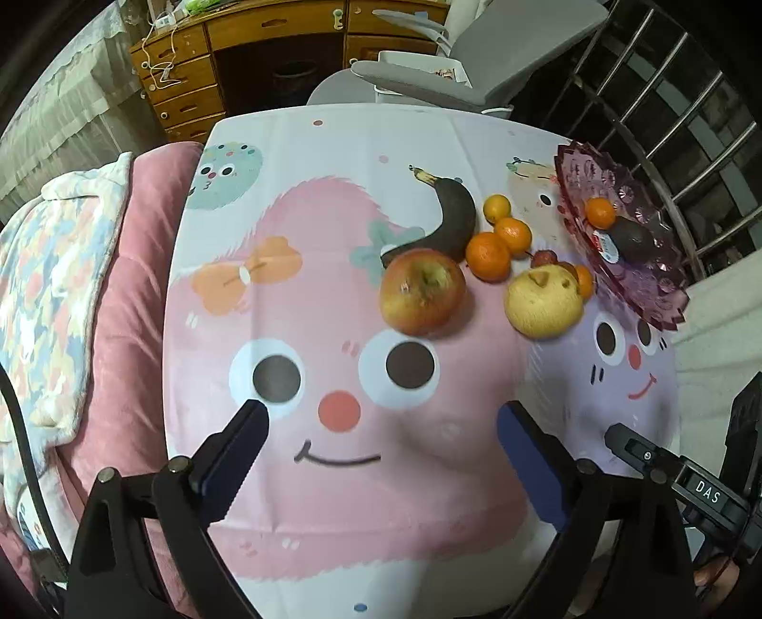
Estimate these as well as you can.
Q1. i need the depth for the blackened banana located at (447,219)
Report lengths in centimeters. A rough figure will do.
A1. 26 cm

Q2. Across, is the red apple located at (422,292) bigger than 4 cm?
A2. yes

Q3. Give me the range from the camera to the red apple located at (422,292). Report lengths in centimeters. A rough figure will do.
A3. 20 cm

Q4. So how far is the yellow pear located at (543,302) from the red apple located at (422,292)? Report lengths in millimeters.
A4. 104 mm

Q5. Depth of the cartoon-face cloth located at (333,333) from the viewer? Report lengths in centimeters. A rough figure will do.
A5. 24 cm

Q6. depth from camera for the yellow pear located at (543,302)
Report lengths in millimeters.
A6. 209 mm

